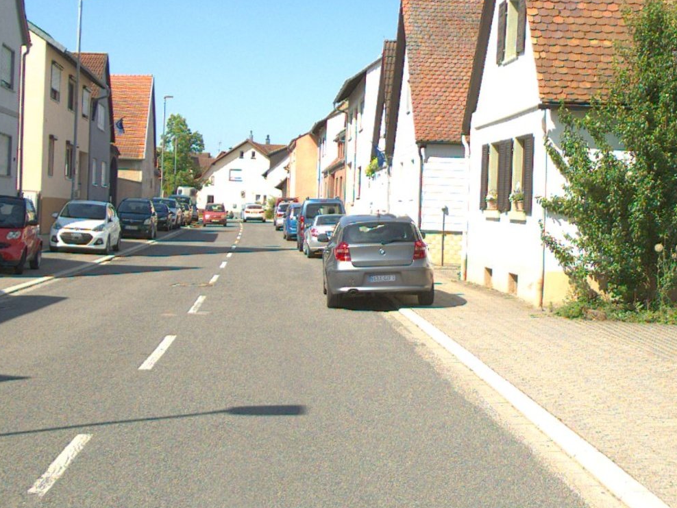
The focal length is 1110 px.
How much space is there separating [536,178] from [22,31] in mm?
25935

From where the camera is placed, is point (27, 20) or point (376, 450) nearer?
point (376, 450)

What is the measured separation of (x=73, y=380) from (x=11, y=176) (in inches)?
1193

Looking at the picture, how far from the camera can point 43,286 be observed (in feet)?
69.2

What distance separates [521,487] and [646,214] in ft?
34.1

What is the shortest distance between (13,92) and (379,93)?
533 inches

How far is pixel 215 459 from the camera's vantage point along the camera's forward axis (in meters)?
6.76

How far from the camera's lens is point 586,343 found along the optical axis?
40.3ft

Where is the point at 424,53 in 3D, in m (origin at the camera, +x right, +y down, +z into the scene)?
(2.54, -5.69, 32.68)

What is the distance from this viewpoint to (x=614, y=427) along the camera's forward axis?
7494mm

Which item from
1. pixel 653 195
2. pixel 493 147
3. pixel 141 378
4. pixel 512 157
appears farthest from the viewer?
pixel 493 147

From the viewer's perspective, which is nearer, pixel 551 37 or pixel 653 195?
pixel 653 195

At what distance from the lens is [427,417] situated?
26.3ft

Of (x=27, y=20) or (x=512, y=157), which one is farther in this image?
(x=27, y=20)

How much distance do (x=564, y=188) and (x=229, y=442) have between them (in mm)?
11263

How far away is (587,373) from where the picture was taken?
997 centimetres

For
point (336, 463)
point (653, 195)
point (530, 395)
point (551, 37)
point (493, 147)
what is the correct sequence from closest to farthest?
point (336, 463) → point (530, 395) → point (653, 195) → point (551, 37) → point (493, 147)

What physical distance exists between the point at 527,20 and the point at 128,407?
514 inches

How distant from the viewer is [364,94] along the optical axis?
49486mm

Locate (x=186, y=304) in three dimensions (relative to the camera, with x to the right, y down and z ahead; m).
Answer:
(-2.36, 0.74, 17.57)

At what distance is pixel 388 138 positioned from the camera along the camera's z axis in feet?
124

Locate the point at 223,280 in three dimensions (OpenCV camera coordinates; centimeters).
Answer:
(-234, 50, 2298)

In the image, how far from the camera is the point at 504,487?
19.7 ft
